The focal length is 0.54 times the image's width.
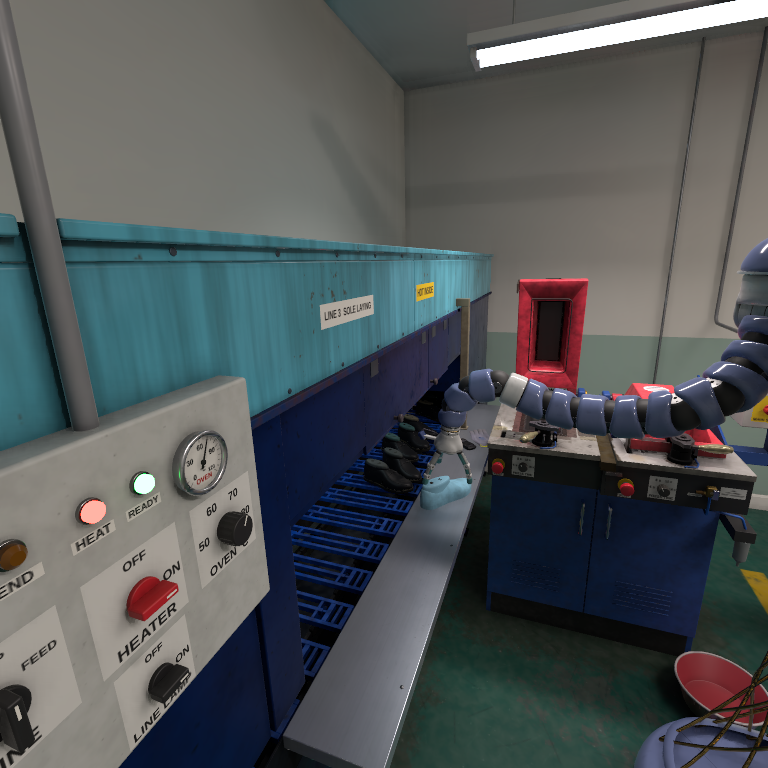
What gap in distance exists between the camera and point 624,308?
2.786 m

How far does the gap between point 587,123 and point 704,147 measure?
2.123 ft

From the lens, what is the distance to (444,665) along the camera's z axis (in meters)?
1.778

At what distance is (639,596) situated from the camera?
5.761 feet

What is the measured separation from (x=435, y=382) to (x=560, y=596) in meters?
1.107

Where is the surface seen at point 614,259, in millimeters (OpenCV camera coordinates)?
(1452, -784, 2735)

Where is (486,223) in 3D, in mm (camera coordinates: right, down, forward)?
(694, -1087, 2941)

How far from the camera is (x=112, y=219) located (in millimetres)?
1055

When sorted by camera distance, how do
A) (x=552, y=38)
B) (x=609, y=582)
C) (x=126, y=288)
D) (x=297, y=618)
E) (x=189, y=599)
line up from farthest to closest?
1. (x=609, y=582)
2. (x=552, y=38)
3. (x=297, y=618)
4. (x=189, y=599)
5. (x=126, y=288)

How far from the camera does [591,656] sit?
5.907ft

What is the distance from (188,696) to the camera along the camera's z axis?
1.825 feet

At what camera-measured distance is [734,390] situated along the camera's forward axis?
963mm

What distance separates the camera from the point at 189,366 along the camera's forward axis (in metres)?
0.506

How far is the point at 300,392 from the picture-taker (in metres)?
0.732

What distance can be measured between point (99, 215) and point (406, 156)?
245.1 cm

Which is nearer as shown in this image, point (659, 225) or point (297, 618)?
point (297, 618)

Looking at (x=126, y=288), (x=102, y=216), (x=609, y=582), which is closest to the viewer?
(x=126, y=288)

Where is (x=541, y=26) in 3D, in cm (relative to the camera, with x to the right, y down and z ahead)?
(49.5, -112.3, 136.4)

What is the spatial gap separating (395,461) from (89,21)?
5.405 feet

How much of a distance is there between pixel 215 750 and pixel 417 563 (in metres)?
0.635

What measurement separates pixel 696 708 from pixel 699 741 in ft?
1.005

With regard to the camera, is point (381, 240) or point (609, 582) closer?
point (609, 582)

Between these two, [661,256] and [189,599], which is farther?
[661,256]
